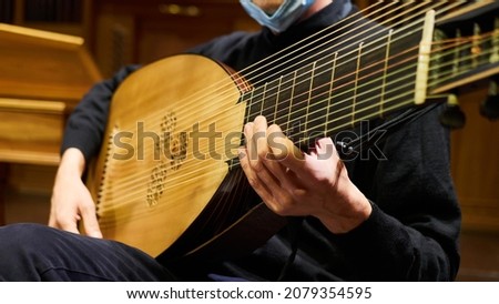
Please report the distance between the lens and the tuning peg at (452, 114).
106.4 centimeters.
